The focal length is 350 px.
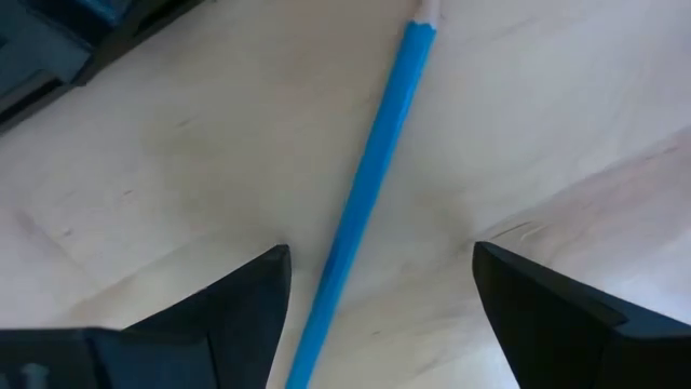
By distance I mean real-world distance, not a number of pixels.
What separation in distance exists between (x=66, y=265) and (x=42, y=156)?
1.30 inches

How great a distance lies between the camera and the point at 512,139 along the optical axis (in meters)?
0.098

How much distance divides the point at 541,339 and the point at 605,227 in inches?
2.25

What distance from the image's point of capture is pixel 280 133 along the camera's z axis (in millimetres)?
93

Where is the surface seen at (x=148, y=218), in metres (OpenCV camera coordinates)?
(-0.057, 0.006, 0.099)

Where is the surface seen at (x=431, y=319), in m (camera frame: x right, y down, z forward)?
(0.028, 0.041, 0.118)

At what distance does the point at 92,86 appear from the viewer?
3.38 inches

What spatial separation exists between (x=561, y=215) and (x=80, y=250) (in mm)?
144

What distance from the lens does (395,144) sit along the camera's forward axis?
0.094m

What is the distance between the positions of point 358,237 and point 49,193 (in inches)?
3.39

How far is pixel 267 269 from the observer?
0.087 m

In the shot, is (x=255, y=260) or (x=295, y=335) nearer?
(x=255, y=260)

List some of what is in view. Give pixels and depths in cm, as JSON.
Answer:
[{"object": "blue pencil", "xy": [371, 185], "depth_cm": 9.7}]

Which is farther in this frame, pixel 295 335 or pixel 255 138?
pixel 295 335

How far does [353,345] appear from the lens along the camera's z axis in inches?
4.69

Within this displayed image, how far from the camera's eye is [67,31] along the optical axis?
6.9 centimetres

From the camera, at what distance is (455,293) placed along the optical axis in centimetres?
11.5
